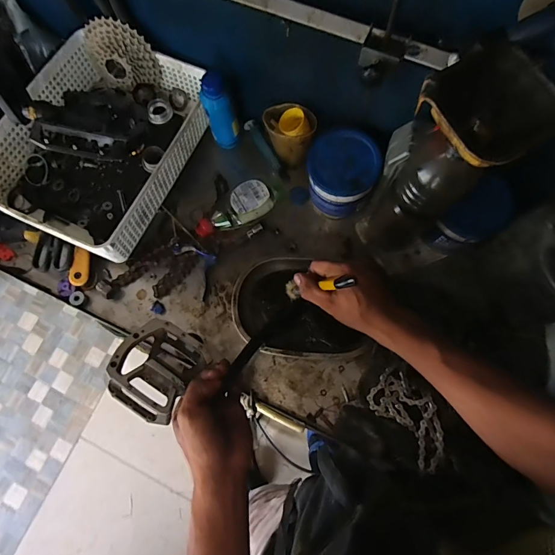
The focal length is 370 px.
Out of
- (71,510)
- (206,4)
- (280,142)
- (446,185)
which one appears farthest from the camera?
(71,510)

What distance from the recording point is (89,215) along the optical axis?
0.590 meters

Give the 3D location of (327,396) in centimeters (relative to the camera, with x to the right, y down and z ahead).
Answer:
(7.3, 17.4, 54.6)

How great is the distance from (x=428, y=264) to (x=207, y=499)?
0.452 metres

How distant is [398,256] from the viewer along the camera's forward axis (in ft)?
1.942

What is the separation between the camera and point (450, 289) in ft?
1.895

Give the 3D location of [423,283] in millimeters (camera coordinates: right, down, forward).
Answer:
(224, 9, 575)

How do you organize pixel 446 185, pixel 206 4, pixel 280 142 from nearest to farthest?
1. pixel 446 185
2. pixel 206 4
3. pixel 280 142

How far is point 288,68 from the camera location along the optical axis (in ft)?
1.670

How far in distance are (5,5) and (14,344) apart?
47.71 inches

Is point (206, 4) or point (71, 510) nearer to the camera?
point (206, 4)

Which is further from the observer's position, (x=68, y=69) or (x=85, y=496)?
(x=85, y=496)

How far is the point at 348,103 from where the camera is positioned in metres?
0.505

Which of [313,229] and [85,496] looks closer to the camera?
[313,229]

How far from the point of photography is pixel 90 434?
1381 mm

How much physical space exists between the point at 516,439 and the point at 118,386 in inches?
16.43

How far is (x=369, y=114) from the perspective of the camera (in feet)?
1.645

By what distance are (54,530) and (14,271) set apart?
1106 mm

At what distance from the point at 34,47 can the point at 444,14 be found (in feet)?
2.227

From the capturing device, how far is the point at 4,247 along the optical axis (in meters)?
0.634

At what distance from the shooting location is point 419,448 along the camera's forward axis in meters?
0.507

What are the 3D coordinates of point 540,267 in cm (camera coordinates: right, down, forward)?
(30.8, -1.2, 43.7)

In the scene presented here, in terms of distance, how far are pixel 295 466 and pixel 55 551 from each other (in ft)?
2.725
